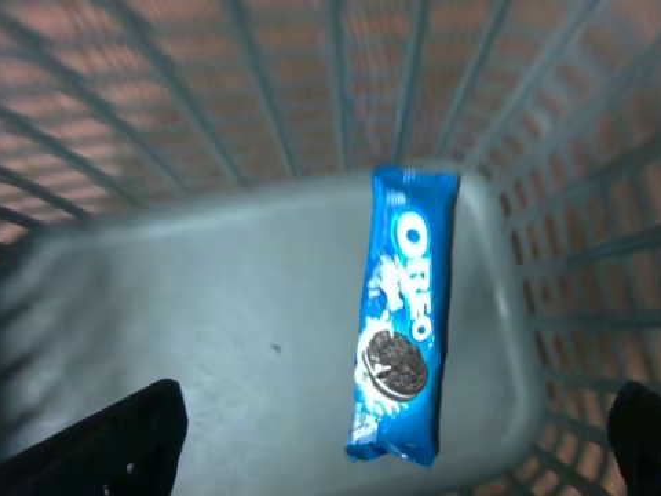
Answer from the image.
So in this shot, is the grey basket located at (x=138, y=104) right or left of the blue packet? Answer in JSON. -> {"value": "left"}
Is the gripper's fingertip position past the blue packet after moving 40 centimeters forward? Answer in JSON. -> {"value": true}
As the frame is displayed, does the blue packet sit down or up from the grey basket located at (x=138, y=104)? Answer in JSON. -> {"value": "down"}
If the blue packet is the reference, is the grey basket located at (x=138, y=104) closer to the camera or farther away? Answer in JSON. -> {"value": "closer"}
